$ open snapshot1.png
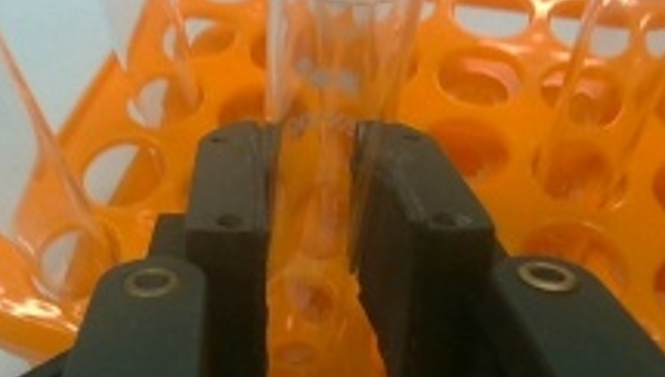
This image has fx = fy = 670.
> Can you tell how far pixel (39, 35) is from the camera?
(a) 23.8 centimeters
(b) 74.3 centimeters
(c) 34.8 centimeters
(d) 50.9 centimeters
(a) 23.8 centimeters
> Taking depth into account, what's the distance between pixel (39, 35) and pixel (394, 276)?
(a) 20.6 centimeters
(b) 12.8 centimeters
(a) 20.6 centimeters
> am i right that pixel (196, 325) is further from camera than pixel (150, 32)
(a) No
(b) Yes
(a) No
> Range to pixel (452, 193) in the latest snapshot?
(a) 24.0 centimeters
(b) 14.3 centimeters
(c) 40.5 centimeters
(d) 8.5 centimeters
(d) 8.5 centimeters
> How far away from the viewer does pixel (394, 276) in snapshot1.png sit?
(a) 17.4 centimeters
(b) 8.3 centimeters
(b) 8.3 centimeters
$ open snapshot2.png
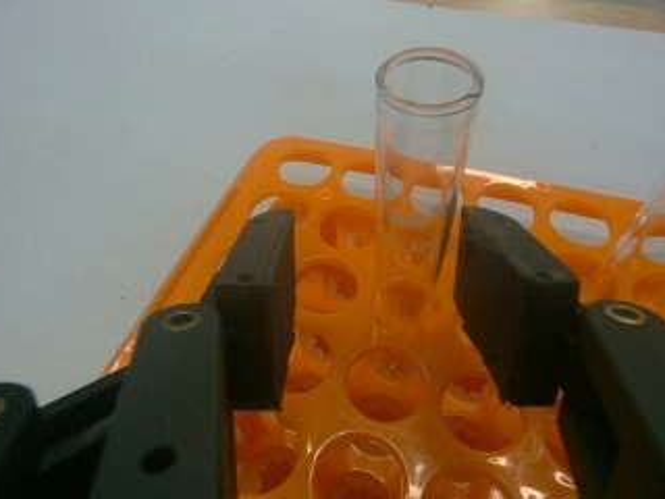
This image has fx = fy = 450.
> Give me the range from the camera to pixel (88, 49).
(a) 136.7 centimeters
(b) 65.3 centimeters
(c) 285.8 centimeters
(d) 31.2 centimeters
(d) 31.2 centimeters
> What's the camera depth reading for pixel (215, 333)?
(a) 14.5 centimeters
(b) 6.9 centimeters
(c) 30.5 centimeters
(b) 6.9 centimeters
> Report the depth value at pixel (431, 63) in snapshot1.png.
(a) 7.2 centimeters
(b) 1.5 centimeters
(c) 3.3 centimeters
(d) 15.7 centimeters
(d) 15.7 centimeters
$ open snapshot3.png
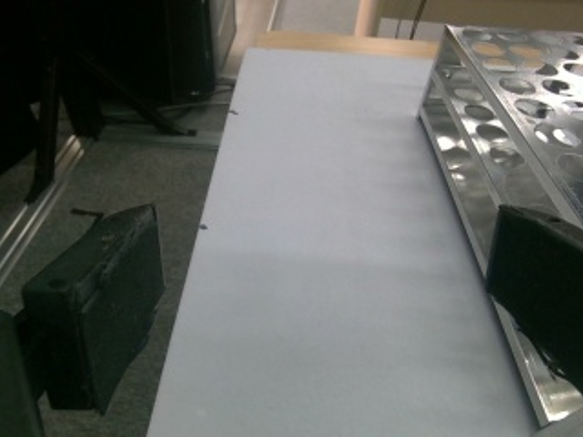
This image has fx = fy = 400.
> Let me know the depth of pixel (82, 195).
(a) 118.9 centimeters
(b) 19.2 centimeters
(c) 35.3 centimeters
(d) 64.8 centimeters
(a) 118.9 centimeters
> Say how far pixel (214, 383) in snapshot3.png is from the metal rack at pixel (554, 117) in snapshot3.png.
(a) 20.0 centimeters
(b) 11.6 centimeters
(a) 20.0 centimeters
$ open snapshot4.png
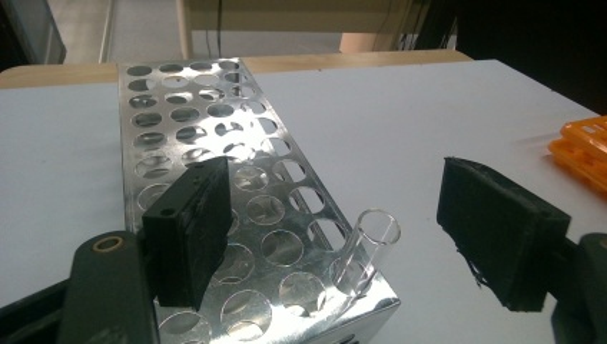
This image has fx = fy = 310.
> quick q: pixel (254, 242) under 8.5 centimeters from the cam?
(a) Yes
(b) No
(b) No
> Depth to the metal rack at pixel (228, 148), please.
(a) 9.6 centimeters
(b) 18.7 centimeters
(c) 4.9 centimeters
(b) 18.7 centimeters
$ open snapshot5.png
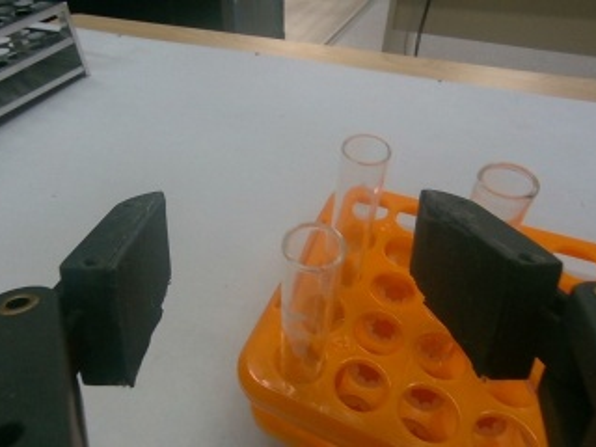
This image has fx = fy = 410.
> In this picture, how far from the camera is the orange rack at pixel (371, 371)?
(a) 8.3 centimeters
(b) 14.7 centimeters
(b) 14.7 centimeters
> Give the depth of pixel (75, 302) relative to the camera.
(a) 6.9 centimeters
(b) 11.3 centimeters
(a) 6.9 centimeters
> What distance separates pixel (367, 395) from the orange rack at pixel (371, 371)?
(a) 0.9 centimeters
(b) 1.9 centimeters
(a) 0.9 centimeters
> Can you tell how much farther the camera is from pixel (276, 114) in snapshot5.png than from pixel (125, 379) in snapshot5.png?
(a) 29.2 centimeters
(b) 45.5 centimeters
(a) 29.2 centimeters
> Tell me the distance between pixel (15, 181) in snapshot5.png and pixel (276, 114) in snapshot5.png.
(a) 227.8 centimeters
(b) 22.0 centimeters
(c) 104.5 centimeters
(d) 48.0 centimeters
(b) 22.0 centimeters
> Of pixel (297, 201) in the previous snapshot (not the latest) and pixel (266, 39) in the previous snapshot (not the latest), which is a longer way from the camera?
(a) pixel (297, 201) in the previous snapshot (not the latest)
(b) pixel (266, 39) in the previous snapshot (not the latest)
(b) pixel (266, 39) in the previous snapshot (not the latest)
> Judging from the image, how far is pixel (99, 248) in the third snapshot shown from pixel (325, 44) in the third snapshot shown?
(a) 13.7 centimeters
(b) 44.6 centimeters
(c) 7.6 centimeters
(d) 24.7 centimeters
(b) 44.6 centimeters
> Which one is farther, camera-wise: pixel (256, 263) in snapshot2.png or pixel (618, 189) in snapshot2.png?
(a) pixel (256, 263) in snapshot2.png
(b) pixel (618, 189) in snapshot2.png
(b) pixel (618, 189) in snapshot2.png
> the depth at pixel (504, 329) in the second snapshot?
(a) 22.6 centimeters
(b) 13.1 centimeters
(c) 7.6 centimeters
(c) 7.6 centimeters
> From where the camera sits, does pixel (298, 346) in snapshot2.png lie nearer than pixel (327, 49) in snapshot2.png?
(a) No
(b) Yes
(b) Yes
